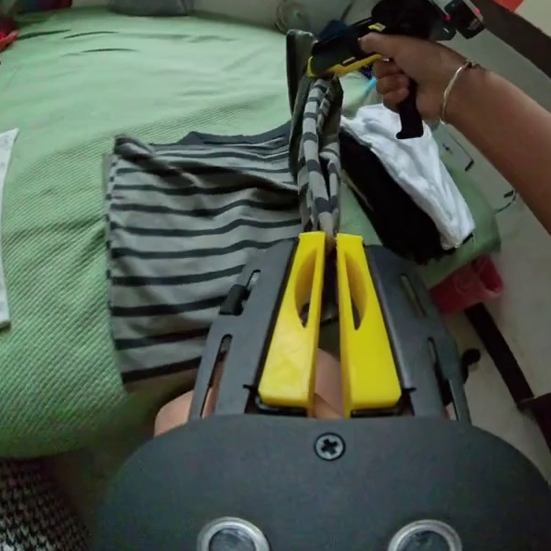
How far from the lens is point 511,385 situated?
1119mm

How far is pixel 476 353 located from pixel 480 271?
1.602ft

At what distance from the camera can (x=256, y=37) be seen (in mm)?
975

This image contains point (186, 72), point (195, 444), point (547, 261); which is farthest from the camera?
point (547, 261)

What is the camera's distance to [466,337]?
1.21 metres

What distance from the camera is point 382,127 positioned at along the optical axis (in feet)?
1.48

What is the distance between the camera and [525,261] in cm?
90.1

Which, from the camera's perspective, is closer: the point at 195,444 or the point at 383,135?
the point at 195,444

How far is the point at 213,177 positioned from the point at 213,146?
96 millimetres

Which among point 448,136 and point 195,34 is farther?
point 448,136

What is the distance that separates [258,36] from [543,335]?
225.7cm

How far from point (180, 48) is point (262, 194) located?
78.9 centimetres

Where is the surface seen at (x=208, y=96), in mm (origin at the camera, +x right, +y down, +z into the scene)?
(-200, -456, 579)

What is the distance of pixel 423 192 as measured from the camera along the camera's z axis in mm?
396

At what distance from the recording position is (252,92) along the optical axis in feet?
2.11

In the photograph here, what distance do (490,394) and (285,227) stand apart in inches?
62.45

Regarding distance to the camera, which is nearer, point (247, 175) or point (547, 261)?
point (247, 175)

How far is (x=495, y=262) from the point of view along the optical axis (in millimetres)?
1046

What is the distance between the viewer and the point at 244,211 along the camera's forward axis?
1.374ft

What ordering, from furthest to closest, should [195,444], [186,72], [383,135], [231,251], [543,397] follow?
[543,397] → [186,72] → [383,135] → [231,251] → [195,444]

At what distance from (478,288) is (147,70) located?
1.49 m

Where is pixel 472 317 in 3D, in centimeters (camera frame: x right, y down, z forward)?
(116.4, 28.9, 125.4)

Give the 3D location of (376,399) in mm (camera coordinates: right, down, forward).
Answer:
(26, 35, 63)
